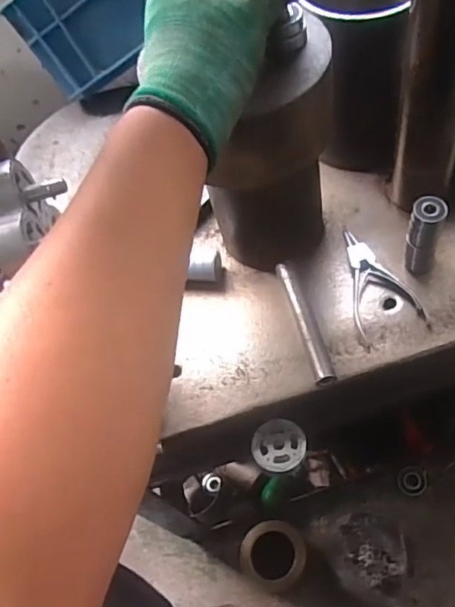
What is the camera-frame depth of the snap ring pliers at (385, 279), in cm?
53.9
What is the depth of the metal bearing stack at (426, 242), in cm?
52.7
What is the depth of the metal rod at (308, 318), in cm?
52.4
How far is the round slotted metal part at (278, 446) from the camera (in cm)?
51.3
